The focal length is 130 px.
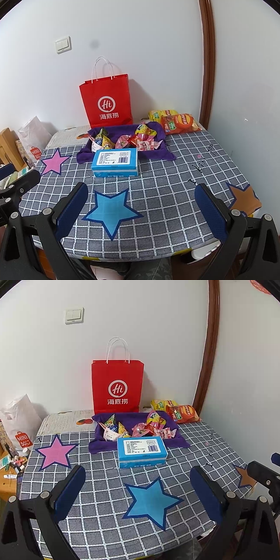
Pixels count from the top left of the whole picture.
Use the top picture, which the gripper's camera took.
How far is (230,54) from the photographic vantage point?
43.9 cm

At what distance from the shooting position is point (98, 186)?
41.5cm

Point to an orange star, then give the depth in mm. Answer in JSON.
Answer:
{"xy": [243, 197], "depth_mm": 312}

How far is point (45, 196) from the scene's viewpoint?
0.364 m

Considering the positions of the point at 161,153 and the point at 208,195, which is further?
the point at 161,153

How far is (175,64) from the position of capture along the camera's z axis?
638mm

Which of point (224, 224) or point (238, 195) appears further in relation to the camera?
point (238, 195)

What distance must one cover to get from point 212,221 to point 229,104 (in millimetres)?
690

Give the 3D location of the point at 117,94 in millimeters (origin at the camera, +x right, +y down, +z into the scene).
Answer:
(-105, -210, 582)

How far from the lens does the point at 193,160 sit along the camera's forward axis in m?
0.475

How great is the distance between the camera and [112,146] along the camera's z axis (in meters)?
0.551

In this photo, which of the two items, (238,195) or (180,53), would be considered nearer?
(238,195)

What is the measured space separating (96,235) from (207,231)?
29.8 centimetres

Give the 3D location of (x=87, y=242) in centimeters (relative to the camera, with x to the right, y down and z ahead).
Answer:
(-13.9, 26.7, 25.0)

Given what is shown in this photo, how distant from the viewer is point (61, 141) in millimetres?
654

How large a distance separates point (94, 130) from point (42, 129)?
0.376 m

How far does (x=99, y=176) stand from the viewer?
44.7cm

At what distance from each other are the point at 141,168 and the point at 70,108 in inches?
22.37
